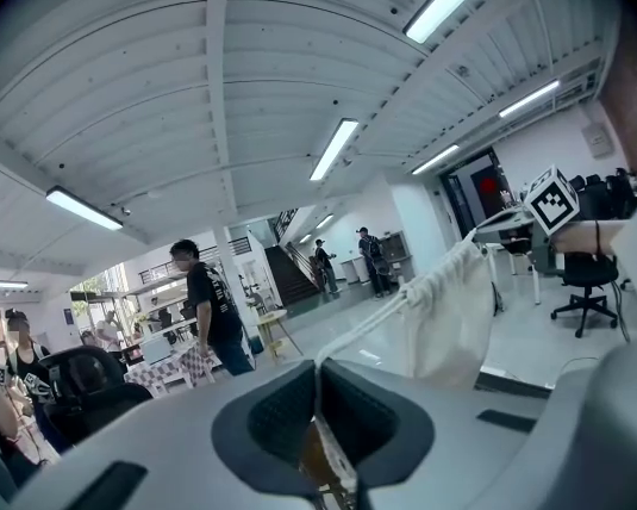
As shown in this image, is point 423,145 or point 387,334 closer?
point 387,334

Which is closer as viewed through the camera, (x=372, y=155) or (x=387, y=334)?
(x=387, y=334)

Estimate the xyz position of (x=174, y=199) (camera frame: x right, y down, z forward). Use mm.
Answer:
(-2192, -898, 2264)

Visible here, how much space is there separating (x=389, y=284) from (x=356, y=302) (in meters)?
0.925

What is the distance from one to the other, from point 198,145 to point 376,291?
170.06 inches

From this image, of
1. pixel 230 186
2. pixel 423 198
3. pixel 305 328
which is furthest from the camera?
pixel 423 198

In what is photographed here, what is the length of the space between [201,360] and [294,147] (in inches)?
123.11

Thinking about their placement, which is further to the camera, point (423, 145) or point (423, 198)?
point (423, 198)

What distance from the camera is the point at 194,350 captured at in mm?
1695

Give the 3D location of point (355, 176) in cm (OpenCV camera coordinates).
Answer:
(84.3, -179.7, 394.3)

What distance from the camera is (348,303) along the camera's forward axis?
4118 millimetres

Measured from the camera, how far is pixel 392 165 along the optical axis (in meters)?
3.851

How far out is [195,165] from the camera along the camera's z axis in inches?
74.56

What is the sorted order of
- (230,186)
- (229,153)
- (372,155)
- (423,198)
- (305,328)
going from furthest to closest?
(423,198) → (305,328) → (372,155) → (230,186) → (229,153)

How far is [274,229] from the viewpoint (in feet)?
16.479

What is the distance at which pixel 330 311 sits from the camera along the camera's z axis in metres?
3.924

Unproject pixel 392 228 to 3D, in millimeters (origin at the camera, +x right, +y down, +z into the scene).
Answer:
(1766, -661, 4137)

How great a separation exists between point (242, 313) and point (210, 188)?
7.571 feet

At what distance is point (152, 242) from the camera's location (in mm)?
2759

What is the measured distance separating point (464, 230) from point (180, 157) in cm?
662.4

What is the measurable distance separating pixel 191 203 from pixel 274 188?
1.532 m

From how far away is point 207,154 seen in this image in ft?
6.016

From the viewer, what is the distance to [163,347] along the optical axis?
1.401 meters
